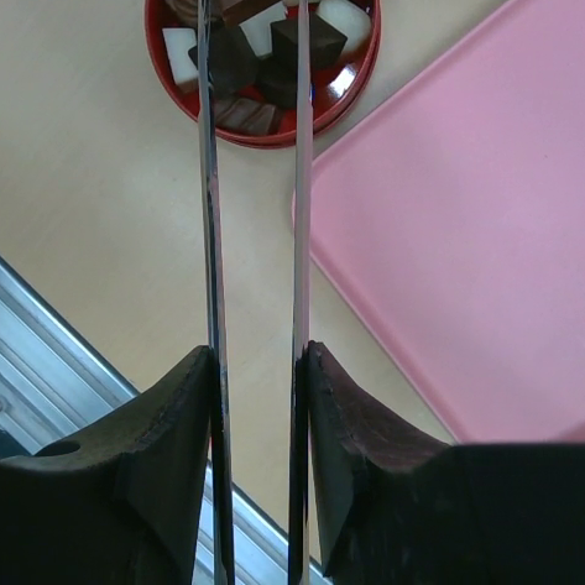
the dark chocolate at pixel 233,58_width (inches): 0.9
